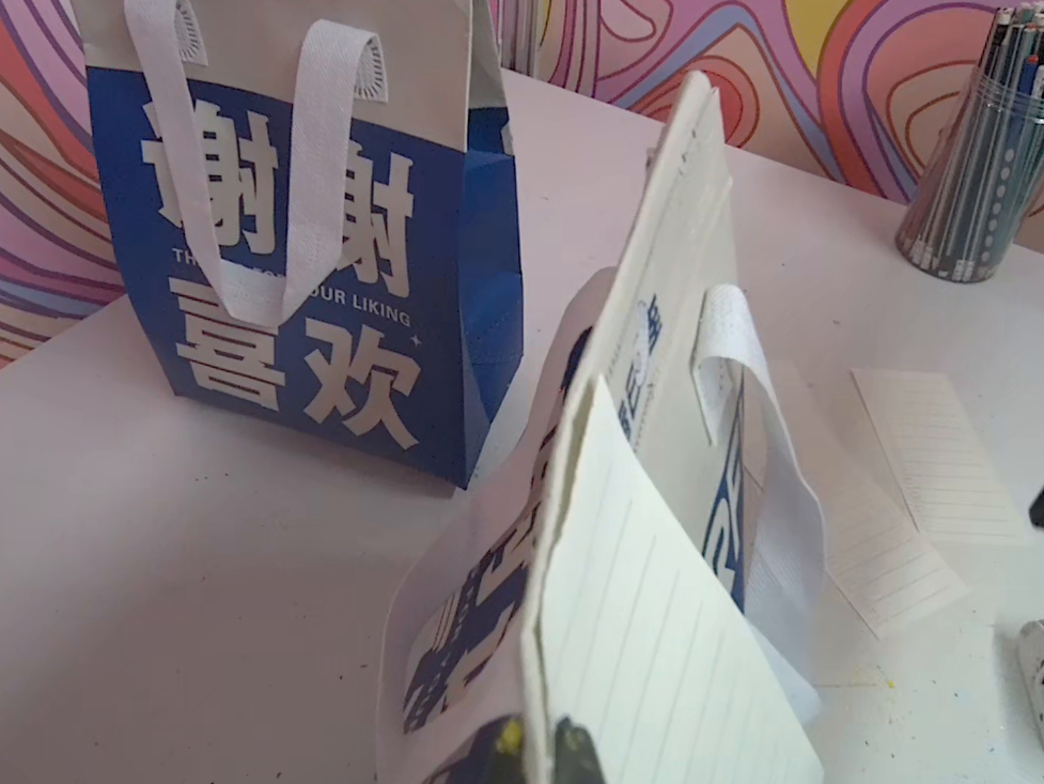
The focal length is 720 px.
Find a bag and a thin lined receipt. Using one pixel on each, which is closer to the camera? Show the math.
Bag: pixel (296, 97), depth: about 29.0 cm
Thin lined receipt: pixel (959, 503), depth: about 44.3 cm
Depths: 29.0 < 44.3
Closer: bag
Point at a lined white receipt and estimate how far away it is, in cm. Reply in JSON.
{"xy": [609, 579], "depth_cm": 11.4}
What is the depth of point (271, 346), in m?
0.387
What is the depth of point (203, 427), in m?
0.444
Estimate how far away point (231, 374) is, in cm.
40.7
